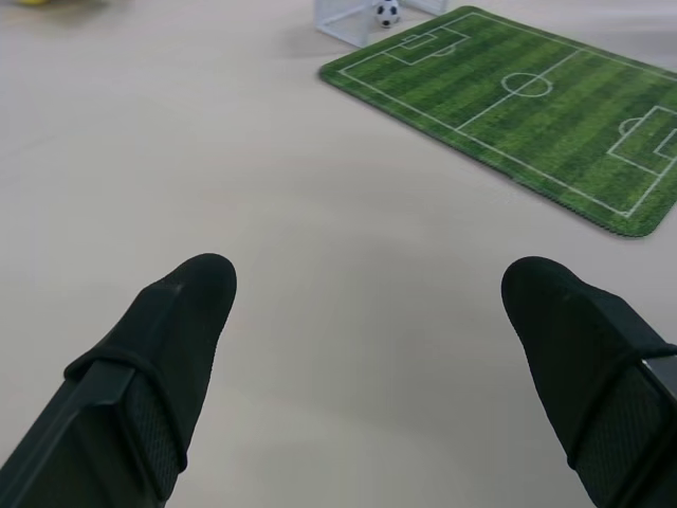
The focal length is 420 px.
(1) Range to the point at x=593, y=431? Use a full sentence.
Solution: Looking through the camera, the point at x=593, y=431 is about 71 mm away.
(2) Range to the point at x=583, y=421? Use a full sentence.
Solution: Looking through the camera, the point at x=583, y=421 is about 72 mm away.
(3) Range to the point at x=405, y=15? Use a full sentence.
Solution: Looking through the camera, the point at x=405, y=15 is about 379 mm away.
